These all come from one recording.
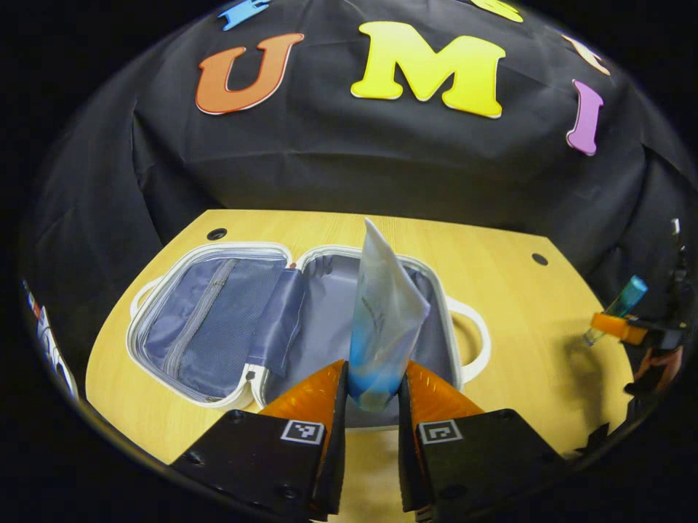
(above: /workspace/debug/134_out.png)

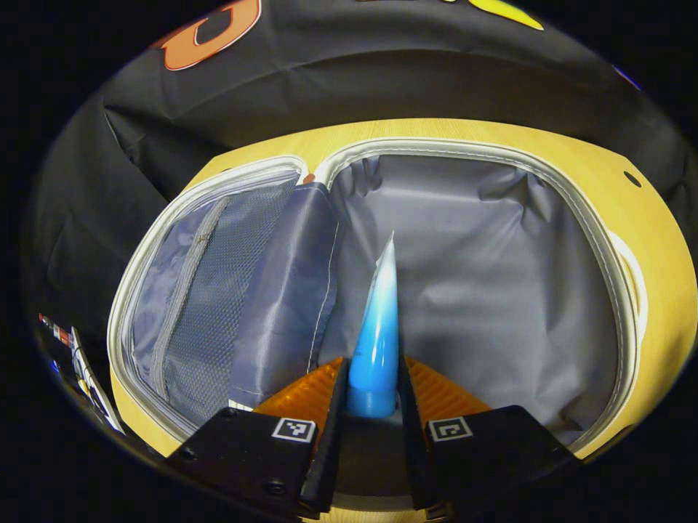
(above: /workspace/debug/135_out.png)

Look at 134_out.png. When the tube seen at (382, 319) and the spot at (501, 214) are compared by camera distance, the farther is the spot at (501, 214).
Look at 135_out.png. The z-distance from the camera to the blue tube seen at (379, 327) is 12.7 centimetres.
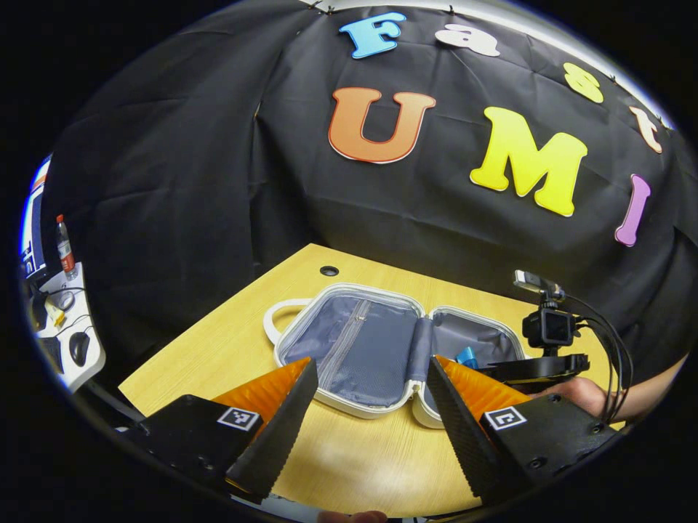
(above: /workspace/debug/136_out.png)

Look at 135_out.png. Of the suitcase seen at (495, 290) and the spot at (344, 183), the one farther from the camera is the spot at (344, 183).
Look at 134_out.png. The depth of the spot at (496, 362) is 25.4 centimetres.
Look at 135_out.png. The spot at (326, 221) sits 14.9 centimetres from the camera.
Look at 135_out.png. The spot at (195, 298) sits 15.2 centimetres from the camera.
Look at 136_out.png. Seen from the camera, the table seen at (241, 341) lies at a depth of 34.7 centimetres.
